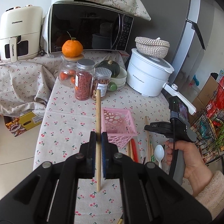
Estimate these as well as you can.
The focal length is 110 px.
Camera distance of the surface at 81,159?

7.3 centimetres.

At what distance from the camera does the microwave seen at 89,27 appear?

37.1 centimetres.

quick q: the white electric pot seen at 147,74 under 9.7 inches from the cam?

No.

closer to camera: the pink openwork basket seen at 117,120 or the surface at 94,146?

The surface at 94,146.

